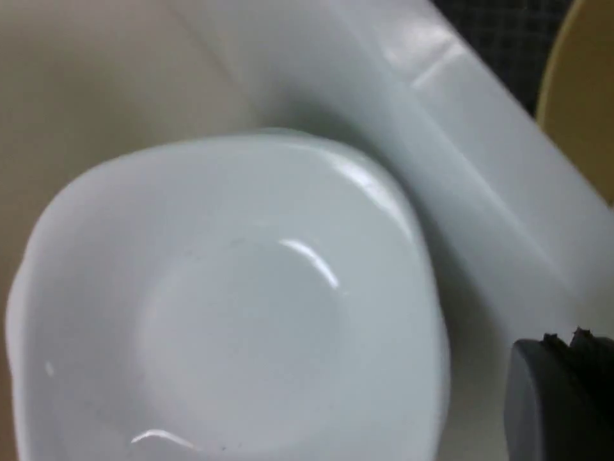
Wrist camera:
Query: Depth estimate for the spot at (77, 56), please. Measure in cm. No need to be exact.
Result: 30
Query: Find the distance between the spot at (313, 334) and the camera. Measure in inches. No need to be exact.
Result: 8
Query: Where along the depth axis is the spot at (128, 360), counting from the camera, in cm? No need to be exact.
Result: 20
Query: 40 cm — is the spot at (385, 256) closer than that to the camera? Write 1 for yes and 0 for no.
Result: 1
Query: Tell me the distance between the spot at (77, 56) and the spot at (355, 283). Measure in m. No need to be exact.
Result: 0.21
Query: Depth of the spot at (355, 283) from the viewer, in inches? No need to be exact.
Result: 7
